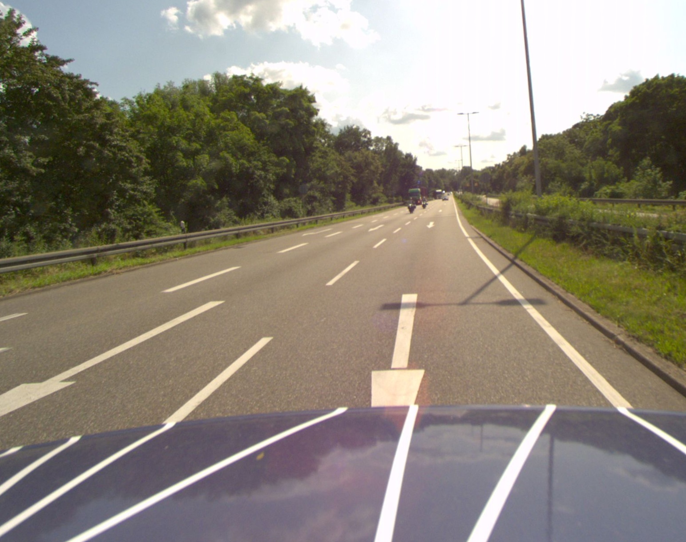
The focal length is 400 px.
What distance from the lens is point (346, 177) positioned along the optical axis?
51560 millimetres

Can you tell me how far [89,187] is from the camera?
56.8ft

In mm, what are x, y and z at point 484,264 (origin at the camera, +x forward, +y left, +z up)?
(9584, -3503, 131)

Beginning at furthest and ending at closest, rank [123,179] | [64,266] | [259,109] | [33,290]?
[259,109], [123,179], [64,266], [33,290]

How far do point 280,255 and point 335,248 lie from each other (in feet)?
6.43

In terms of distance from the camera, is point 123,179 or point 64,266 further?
point 123,179

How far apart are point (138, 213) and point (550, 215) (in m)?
16.4

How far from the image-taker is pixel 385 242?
16.1 meters

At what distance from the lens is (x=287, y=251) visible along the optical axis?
15.8 metres

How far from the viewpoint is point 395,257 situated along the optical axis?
11836mm

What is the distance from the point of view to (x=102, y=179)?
18147mm

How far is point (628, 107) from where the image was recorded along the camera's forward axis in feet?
160

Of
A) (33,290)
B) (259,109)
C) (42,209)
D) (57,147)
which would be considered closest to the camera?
(33,290)

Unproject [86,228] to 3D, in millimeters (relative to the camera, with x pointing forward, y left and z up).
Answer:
(17712, 9660, 1830)

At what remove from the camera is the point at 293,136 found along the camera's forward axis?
40.7m

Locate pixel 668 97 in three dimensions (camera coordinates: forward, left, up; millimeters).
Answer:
(43727, -42723, 22171)

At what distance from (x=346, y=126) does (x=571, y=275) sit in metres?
67.7

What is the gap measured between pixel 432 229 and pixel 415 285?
13.4 m

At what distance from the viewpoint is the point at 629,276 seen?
6.07 m

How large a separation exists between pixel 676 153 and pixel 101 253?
61379 mm

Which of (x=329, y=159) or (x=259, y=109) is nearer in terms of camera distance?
(x=259, y=109)

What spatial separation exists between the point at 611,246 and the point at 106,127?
58.1 ft

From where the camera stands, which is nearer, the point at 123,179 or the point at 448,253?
the point at 448,253
